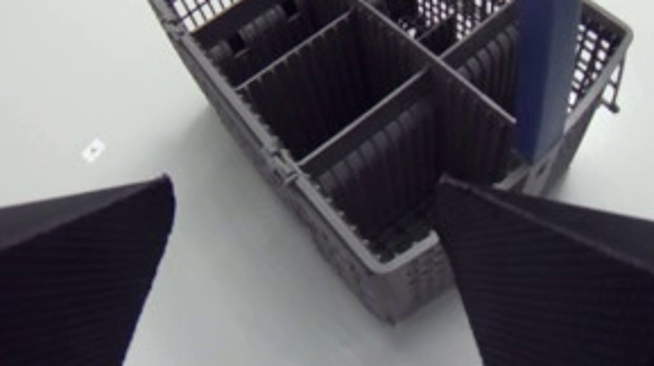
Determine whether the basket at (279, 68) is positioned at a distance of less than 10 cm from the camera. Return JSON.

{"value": false}

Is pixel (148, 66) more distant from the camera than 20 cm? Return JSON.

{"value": true}

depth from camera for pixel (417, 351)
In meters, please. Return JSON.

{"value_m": 0.263}

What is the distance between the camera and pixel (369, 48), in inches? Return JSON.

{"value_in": 9.4}

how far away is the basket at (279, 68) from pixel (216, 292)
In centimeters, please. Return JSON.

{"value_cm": 14.4}

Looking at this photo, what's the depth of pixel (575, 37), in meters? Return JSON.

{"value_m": 0.123}

